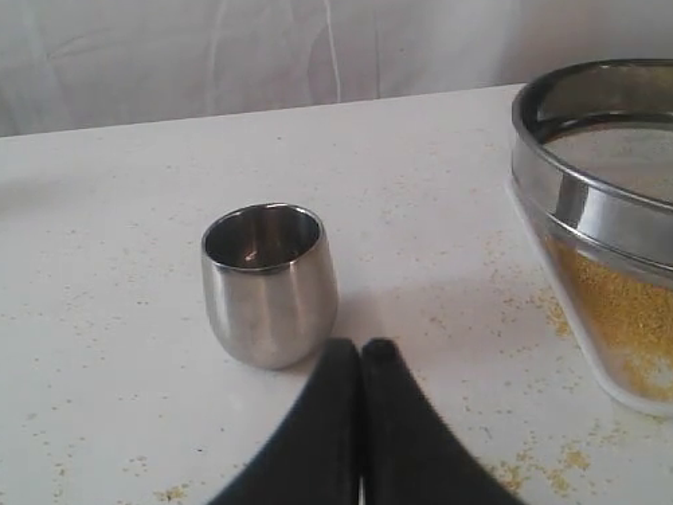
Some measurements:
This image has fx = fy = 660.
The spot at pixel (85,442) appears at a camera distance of 34.9 cm.
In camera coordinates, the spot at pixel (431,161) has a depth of 59.0 cm.
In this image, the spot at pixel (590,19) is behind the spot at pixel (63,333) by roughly 33.8 cm.
